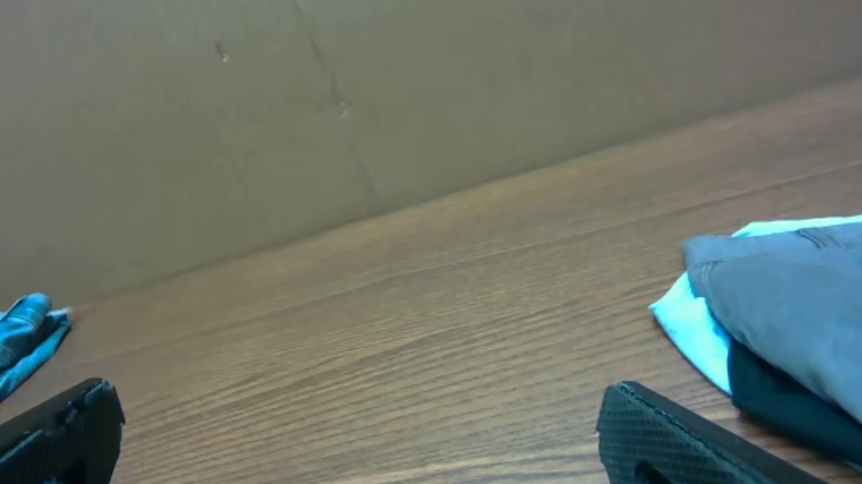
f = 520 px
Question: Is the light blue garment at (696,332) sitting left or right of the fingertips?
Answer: right

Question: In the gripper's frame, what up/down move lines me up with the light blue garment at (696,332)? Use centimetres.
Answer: 11.6 centimetres down

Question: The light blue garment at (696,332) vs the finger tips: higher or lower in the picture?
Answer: higher

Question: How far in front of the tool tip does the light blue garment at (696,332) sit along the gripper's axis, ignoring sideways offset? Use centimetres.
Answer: 17.7 centimetres

